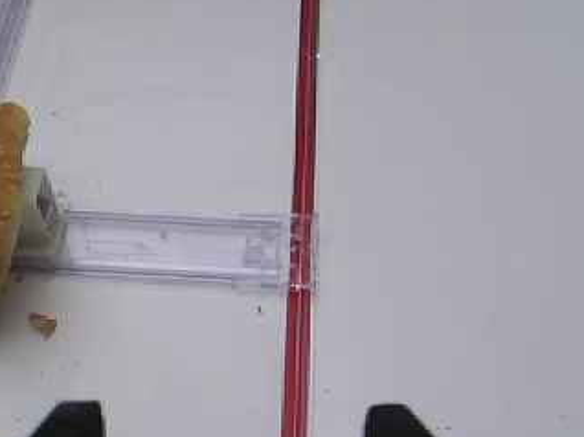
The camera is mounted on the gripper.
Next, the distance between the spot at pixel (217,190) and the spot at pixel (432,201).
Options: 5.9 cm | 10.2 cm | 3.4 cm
10.2 cm
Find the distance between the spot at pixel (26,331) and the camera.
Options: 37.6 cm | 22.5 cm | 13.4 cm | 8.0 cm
37.6 cm
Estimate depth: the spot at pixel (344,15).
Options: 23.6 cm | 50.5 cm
50.5 cm
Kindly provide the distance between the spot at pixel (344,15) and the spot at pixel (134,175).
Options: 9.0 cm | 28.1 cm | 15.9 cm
15.9 cm
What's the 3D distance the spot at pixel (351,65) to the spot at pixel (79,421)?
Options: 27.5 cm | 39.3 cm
39.3 cm
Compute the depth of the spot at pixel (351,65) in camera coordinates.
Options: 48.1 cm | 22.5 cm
48.1 cm
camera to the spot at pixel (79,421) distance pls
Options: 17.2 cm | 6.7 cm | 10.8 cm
10.8 cm
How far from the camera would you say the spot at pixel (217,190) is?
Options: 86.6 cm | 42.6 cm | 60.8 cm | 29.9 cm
42.6 cm
